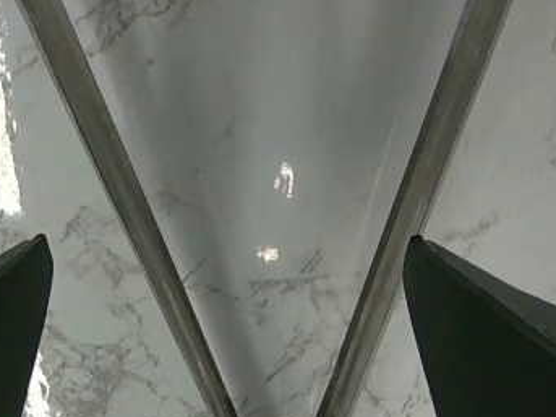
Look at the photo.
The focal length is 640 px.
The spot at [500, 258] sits 20.0 cm from the camera.
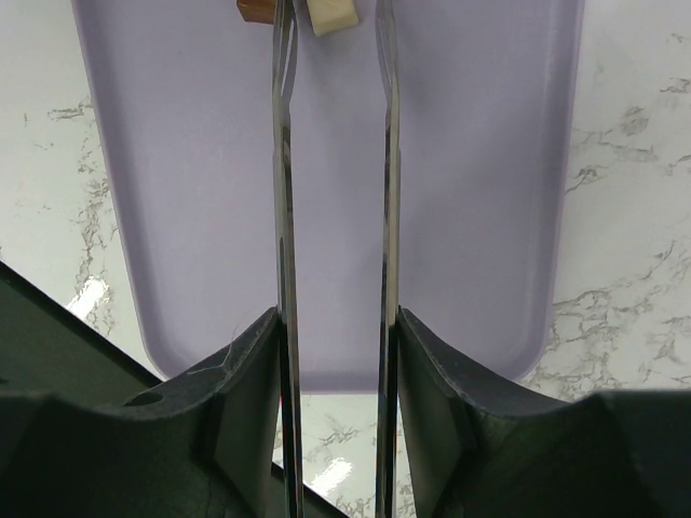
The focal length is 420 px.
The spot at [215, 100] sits 20.5 cm from the camera.
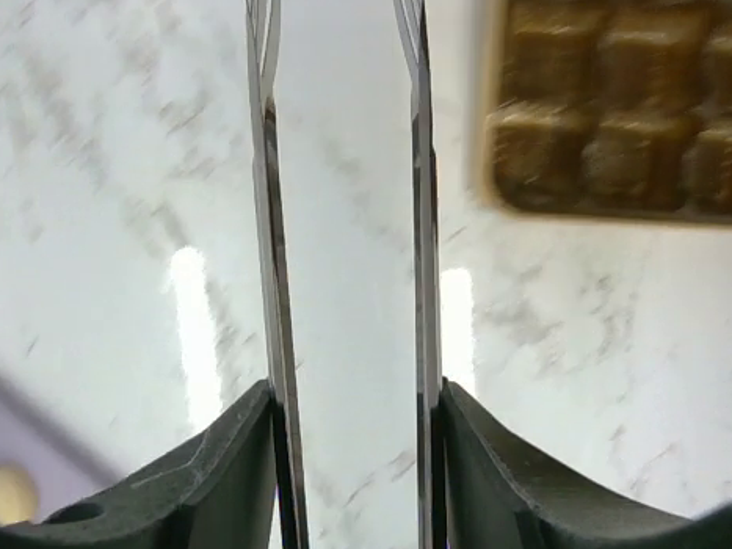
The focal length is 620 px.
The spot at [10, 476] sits 34.9 cm from the camera.
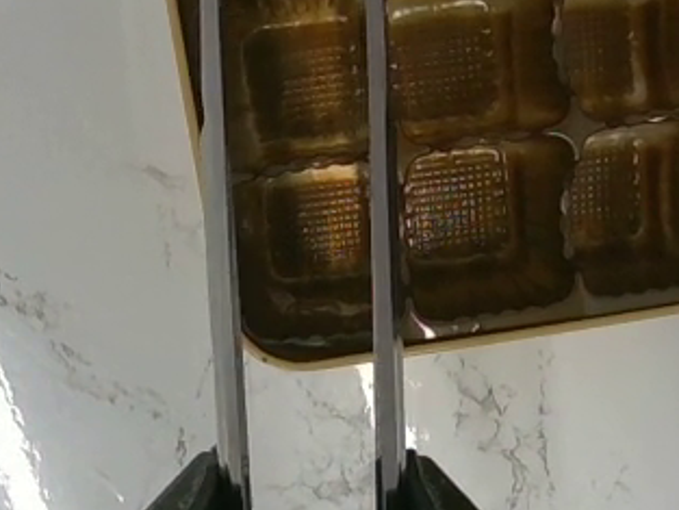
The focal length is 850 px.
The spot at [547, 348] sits 27.3 cm from the camera.
